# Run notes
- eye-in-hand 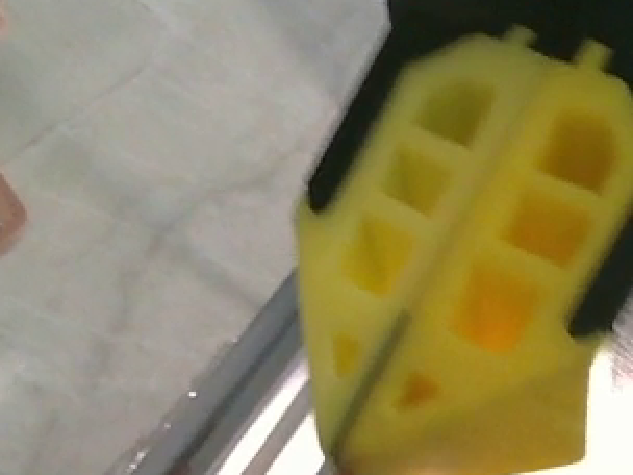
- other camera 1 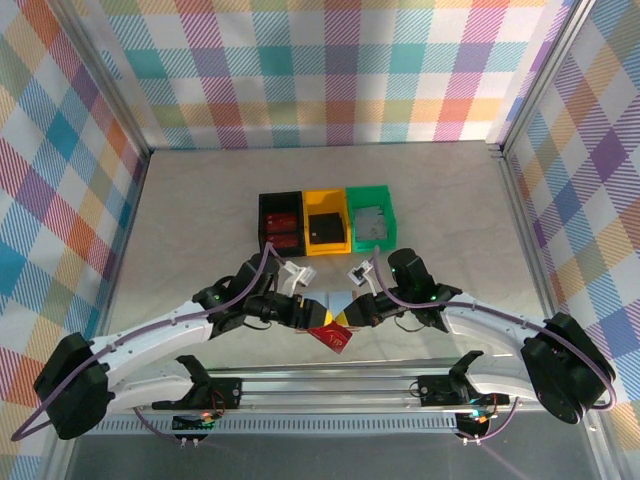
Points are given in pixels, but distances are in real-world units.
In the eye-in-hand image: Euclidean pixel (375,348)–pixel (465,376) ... 13 mm.
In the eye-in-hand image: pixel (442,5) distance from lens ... 126 mm.
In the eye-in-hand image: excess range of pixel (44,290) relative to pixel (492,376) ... 126 mm.
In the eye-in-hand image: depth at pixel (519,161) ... 109 mm.
